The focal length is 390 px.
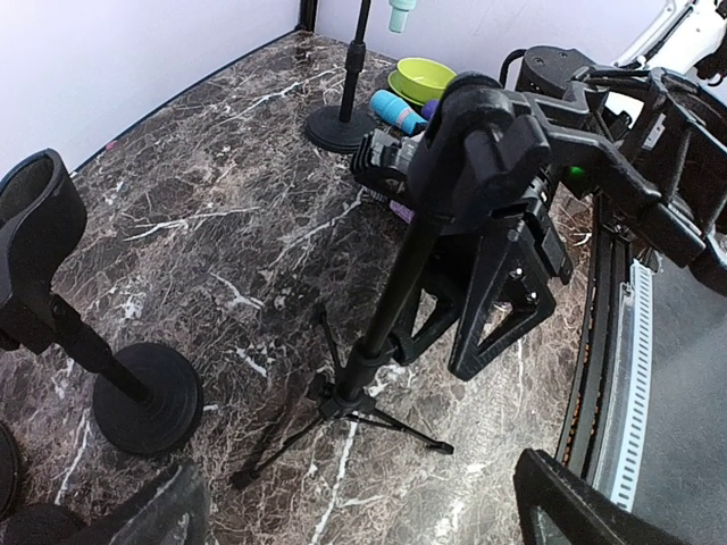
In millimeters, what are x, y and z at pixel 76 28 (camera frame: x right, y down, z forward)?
(-366, -323, 352)

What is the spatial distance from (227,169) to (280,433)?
1.114ft

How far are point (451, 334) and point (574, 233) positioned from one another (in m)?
0.288

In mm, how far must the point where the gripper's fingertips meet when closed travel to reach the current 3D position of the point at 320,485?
245

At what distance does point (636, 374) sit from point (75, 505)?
2.086 feet

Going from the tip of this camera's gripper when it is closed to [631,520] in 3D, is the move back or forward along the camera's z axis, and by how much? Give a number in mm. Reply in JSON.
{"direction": "back", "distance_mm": 42}

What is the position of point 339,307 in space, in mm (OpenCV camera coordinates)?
(-15, 34, 400)

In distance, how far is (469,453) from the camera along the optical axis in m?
0.330

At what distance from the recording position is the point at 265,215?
453 millimetres

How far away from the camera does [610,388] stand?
383 mm

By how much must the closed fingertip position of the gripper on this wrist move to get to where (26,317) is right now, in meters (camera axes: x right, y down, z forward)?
(-0.143, -0.035, 0.033)

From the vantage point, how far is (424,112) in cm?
58.4

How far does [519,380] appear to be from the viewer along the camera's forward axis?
0.379m

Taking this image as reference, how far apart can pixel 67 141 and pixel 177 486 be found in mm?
572

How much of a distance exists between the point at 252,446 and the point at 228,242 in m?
0.224

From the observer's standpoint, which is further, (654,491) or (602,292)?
(602,292)

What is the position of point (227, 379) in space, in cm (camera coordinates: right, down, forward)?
(-11.7, 9.8, 33.9)

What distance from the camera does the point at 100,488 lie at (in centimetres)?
25.8

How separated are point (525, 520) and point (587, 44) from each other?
83.5cm

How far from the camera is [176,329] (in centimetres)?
35.7

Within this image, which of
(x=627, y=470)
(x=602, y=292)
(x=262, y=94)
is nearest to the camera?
(x=627, y=470)

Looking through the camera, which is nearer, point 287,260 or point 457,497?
point 457,497

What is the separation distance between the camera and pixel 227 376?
341 millimetres

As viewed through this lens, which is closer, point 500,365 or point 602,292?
point 500,365

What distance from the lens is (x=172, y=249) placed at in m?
0.407

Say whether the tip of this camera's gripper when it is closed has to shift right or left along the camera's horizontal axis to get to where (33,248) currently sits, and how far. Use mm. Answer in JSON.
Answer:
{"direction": "left", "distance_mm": 146}

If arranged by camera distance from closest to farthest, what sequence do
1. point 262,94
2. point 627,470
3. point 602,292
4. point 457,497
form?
1. point 457,497
2. point 627,470
3. point 602,292
4. point 262,94
